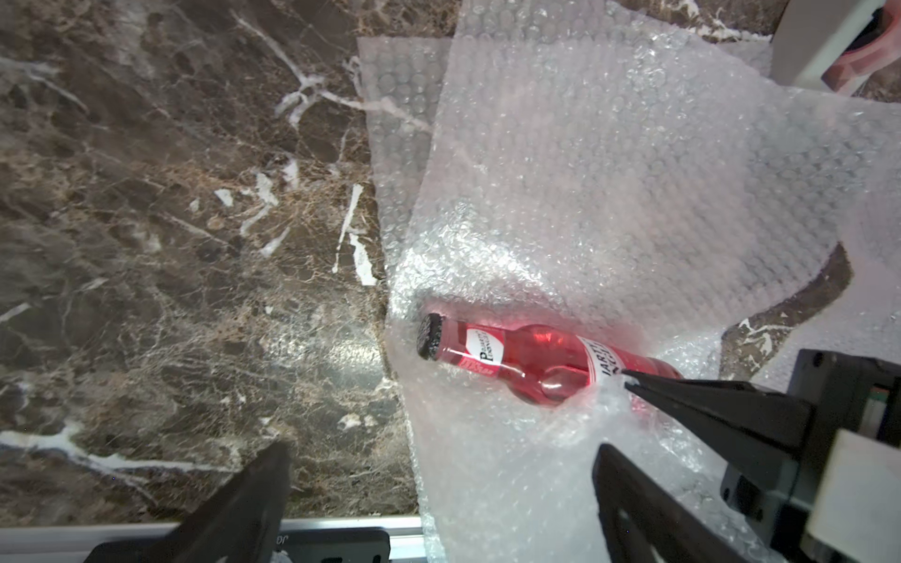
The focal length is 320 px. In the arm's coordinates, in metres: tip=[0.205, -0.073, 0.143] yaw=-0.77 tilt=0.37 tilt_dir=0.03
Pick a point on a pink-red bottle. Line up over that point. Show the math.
Pink-red bottle: pixel (527, 361)
Going straight down, the gripper lands at: (391, 317)
Error right in the picture ≈ 0.082 m
Error up in the picture ≈ -0.021 m
Picture right, in the arm's axes = (cos(yaw), sin(yaw)) = (cos(-0.77), sin(-0.77)) = (0.718, -0.696)
Picture up, in the arm's axes = (-sin(yaw), cos(yaw)) = (0.696, 0.718)
Move = error right * picture right + error up * picture up = 0.082 * (0.718, -0.696) + (-0.021) * (0.696, 0.718) = (0.044, -0.072) m
New position = tip + move = (0.205, -0.073) + (0.044, -0.072) = (0.249, -0.145) m
Length of the move = sqrt(0.044^2 + (-0.072)^2) = 0.084 m
Lined up before moving (within 0.02 m)? 0.084 >= 0.02, so no
